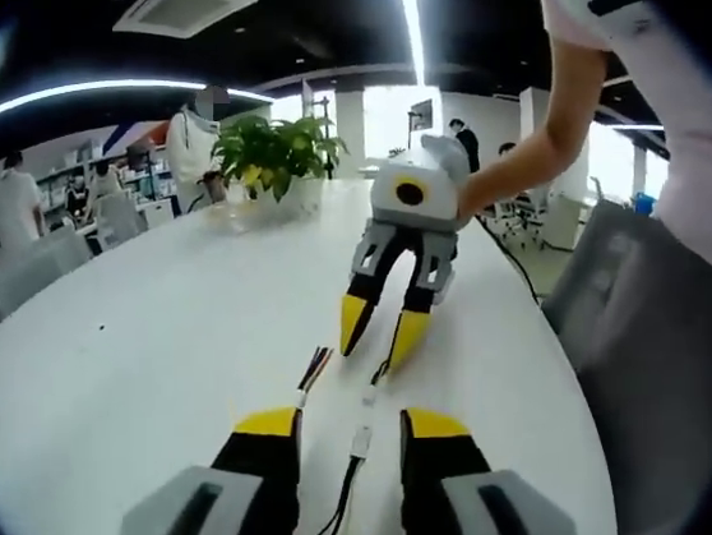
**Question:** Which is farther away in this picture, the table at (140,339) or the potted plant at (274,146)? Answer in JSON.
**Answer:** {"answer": "potted plant"}

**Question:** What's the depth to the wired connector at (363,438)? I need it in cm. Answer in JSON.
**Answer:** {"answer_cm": 15.5}

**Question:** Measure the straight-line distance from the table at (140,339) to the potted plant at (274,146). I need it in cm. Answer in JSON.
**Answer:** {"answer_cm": 55.1}

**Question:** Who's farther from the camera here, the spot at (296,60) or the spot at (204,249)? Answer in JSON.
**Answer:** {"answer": "spot at (296,60)"}

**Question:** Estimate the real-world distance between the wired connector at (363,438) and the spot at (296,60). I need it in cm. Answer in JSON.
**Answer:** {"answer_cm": 529.7}

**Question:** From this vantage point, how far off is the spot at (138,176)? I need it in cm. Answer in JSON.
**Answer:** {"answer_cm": 293.7}

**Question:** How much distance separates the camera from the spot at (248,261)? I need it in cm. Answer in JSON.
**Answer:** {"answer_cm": 46.4}

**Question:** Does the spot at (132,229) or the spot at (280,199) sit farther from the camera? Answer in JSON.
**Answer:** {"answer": "spot at (132,229)"}

